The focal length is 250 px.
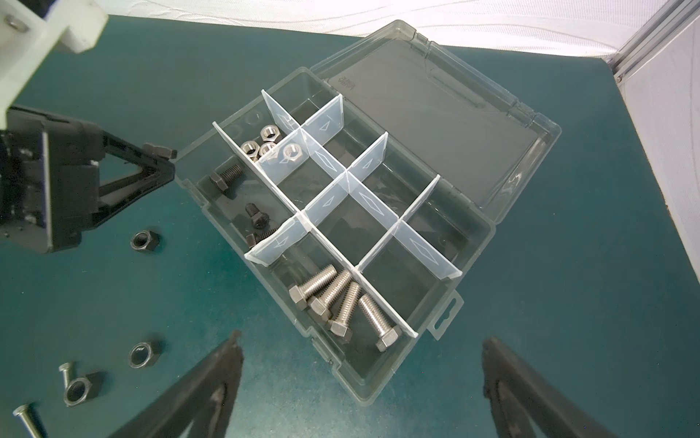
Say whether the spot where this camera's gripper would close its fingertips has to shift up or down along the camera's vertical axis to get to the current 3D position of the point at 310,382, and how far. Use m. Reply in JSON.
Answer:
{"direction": "down", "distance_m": 0.105}

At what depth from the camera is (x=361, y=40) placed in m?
0.409

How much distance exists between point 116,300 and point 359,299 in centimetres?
25.9

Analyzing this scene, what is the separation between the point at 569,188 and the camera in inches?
12.86

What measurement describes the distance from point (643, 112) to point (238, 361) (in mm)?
622

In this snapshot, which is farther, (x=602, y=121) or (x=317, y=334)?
(x=602, y=121)

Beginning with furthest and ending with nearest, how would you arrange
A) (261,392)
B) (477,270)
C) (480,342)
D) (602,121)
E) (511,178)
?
(602,121) > (511,178) > (477,270) > (480,342) > (261,392)

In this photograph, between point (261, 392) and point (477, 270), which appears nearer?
point (261, 392)

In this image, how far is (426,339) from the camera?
10.09 inches

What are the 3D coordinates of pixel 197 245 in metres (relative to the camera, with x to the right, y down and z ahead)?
(-0.188, 0.035, 0.284)

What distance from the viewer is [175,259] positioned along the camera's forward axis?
278mm

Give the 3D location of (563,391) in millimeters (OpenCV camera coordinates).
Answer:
(203, 167, 243)

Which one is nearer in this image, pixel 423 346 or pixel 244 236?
pixel 423 346

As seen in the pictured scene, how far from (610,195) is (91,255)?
642 millimetres

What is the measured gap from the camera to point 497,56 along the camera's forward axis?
41.1cm

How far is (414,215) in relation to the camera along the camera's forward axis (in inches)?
11.87

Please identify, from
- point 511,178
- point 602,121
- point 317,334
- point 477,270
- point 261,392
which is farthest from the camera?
point 602,121

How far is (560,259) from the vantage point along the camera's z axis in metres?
0.291

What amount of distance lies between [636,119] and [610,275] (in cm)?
28.1

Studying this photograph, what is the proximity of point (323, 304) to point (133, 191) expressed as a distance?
184 mm

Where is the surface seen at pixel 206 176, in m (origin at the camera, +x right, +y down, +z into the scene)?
(-0.195, -0.043, 0.312)

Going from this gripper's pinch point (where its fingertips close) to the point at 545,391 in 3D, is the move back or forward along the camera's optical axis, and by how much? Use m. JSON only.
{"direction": "back", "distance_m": 0.026}

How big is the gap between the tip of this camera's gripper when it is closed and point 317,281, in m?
0.169

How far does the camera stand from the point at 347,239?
29.0cm

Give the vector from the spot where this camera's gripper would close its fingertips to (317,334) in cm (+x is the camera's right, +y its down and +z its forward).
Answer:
(-3.5, 5.0, 12.0)

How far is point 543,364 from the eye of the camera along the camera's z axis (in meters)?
0.251

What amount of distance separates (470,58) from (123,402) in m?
0.600
